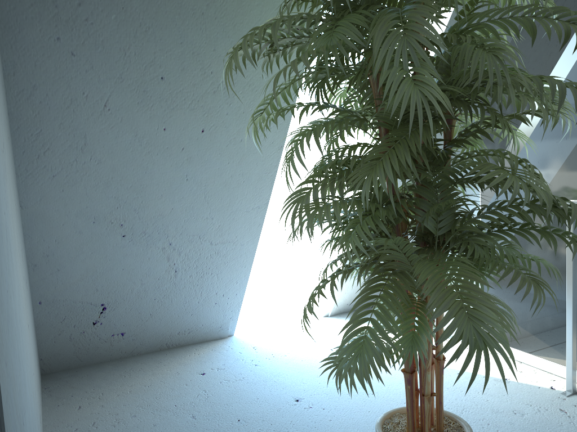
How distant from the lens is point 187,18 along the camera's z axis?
177 cm

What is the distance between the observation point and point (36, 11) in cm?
157

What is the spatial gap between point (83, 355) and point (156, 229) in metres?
0.96

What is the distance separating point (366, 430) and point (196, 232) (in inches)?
47.0

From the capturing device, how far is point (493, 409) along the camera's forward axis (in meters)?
2.11

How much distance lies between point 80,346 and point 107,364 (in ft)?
0.70

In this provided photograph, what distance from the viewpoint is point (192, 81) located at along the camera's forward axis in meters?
1.94

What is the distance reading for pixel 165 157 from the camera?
2122mm

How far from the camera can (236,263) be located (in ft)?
9.07

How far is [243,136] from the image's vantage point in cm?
221

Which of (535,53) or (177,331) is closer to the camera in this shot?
(535,53)

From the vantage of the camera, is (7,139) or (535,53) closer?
(7,139)

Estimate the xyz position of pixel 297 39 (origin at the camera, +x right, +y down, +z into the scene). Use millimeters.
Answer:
(26, -504, 1420)

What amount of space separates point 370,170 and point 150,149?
1168 mm

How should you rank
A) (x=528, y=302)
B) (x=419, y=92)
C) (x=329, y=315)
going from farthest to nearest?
(x=329, y=315)
(x=528, y=302)
(x=419, y=92)

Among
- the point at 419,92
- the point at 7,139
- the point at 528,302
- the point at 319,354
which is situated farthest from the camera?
the point at 319,354

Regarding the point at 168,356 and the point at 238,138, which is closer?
the point at 238,138

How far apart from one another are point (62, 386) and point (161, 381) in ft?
1.65

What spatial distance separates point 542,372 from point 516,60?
1976 mm

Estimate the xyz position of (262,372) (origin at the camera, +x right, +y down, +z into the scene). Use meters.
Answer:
(-0.14, 0.82, 2.61)

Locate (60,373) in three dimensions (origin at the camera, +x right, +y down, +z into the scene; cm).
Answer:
(-125, 86, 273)

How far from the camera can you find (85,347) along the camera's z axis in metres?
2.72

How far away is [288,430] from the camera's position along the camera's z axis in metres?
2.03
